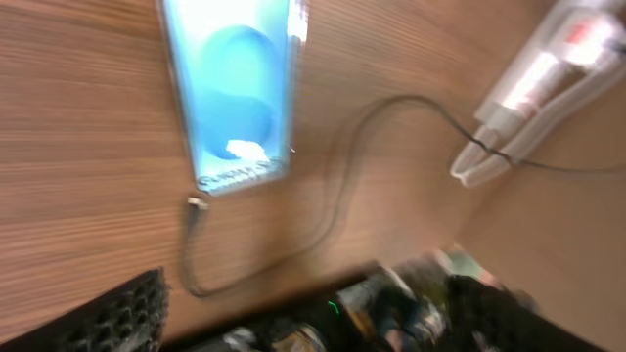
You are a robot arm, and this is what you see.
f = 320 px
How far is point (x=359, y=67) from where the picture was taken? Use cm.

25.1cm

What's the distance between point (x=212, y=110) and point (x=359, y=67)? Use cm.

12.0cm

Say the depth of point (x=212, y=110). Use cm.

20.4cm

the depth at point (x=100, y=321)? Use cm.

6.8cm

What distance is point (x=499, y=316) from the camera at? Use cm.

7.4cm

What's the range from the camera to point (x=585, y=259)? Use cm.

64.9cm

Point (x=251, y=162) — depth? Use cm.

25.4cm

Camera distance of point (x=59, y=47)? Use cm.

14.2cm

